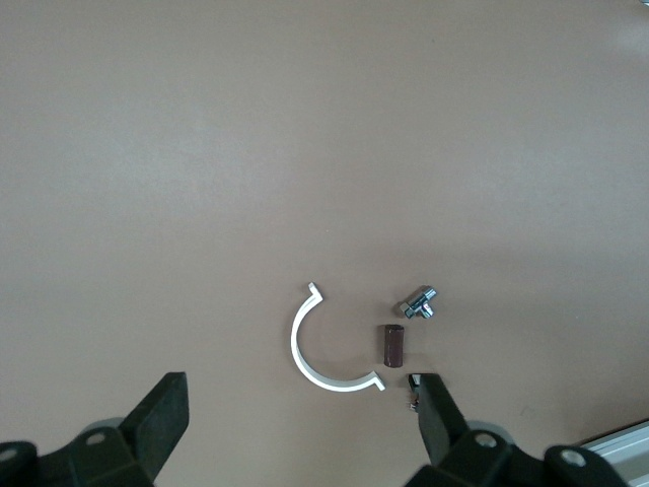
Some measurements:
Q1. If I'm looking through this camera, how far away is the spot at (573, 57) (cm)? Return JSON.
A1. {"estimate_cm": 58.5}

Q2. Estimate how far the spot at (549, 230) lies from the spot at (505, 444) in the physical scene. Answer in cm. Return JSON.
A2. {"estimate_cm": 59.5}

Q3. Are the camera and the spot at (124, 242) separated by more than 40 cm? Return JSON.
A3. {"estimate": true}

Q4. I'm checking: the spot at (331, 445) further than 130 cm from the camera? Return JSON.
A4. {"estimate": false}

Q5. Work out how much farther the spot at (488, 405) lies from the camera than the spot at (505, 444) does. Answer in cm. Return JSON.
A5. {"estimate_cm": 53.6}

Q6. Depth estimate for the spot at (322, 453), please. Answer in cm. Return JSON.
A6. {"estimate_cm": 63.8}

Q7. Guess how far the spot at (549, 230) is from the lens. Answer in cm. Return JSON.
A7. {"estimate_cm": 61.3}

